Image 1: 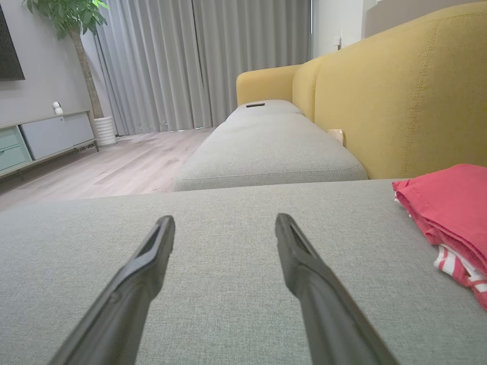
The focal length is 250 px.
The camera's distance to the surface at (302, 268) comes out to 0.08 m.
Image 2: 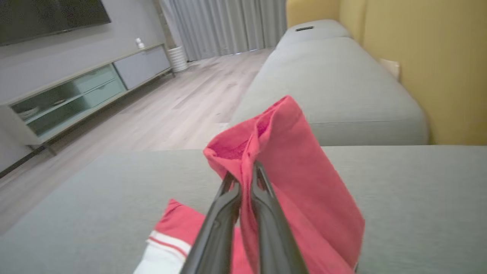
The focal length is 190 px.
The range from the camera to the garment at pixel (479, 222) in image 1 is 0.25 m.
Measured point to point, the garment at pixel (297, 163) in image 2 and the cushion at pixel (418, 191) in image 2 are 0.22 m apart.
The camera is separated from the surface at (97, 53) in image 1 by 3.66 m.
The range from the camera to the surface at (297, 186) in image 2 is 0.14 m.
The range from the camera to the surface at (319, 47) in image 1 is 2.93 m.
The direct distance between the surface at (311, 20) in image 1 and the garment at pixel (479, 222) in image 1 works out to 3.77 m.
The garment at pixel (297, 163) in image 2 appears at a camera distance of 0.14 m.
